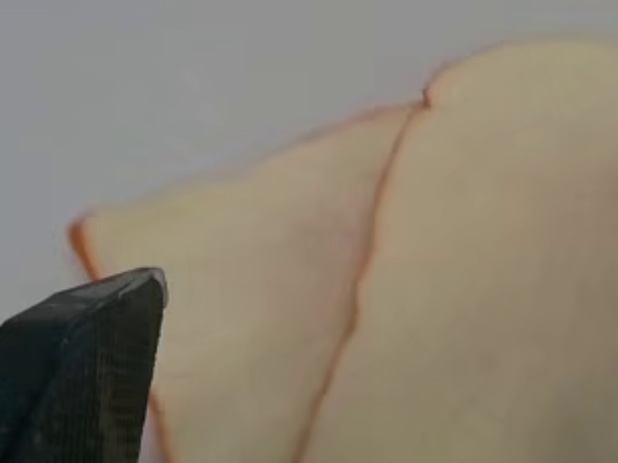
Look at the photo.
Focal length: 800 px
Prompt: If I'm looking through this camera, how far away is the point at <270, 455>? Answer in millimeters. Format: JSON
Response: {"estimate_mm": 150}

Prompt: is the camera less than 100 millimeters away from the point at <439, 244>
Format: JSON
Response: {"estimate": false}

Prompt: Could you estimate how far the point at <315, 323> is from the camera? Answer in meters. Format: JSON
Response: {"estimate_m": 0.169}

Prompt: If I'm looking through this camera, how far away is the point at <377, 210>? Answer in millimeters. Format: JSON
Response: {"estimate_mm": 183}

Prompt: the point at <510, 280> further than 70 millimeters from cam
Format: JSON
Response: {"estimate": true}

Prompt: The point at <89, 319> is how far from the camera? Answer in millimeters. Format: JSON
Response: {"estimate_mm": 80}

